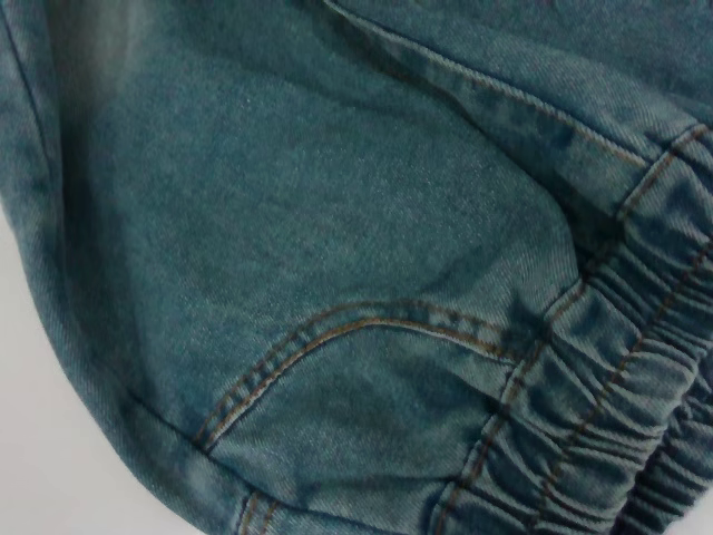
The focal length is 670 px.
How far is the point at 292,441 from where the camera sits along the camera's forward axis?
0.765ft

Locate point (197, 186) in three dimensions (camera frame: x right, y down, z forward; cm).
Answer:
(-6.5, -3.2, 26.6)

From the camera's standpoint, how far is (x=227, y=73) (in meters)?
0.27

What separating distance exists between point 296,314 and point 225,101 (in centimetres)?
9.1

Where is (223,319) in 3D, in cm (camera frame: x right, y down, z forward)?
(-5.2, 1.8, 24.8)

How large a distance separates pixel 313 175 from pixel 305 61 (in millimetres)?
49

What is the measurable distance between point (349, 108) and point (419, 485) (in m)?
0.14

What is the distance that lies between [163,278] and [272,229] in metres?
0.05

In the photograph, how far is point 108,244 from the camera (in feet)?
0.89

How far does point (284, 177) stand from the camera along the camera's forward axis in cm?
25.6

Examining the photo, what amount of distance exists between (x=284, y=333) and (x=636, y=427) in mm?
119

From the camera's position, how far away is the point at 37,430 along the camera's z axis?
0.26 m

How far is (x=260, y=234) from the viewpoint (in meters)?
0.26

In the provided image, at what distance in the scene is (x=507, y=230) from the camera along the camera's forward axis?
22.9 centimetres

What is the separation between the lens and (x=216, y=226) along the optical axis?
0.26 metres

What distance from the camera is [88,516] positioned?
244 mm

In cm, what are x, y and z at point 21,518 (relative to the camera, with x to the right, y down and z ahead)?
(-12.5, 9.2, 24.9)

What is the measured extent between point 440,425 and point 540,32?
0.476 feet
